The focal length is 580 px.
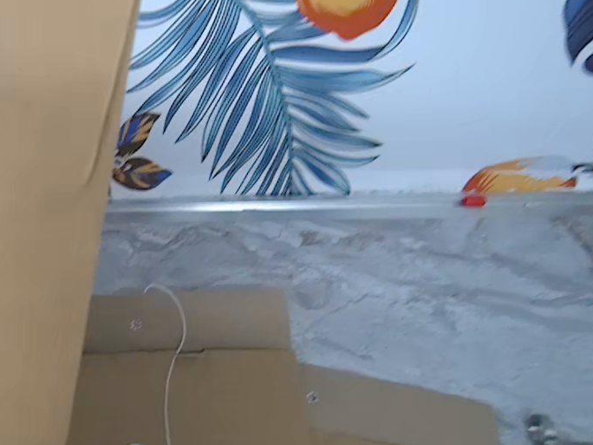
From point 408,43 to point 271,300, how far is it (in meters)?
0.226

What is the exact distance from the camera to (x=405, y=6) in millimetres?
539

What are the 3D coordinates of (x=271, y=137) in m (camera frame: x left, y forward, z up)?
(0.029, 0.601, 0.076)

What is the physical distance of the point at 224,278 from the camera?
0.539 meters

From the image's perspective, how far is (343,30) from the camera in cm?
54.2

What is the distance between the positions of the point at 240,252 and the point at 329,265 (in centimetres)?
7.8

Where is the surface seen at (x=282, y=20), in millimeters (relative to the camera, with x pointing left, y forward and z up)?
(18, 524, 155)

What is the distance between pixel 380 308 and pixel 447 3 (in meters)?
0.228

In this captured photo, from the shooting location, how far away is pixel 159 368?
0.454m

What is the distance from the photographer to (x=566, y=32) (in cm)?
58.0

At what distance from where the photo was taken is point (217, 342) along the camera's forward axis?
1.585 ft

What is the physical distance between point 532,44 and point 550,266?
0.170 meters

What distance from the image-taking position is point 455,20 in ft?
1.821

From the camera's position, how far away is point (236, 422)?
43.2 cm

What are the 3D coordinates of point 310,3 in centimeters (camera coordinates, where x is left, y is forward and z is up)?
(-0.3, 51.9, 16.3)

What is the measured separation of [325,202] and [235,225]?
0.092 meters

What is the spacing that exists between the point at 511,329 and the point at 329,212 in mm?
175

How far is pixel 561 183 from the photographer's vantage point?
2.245 ft
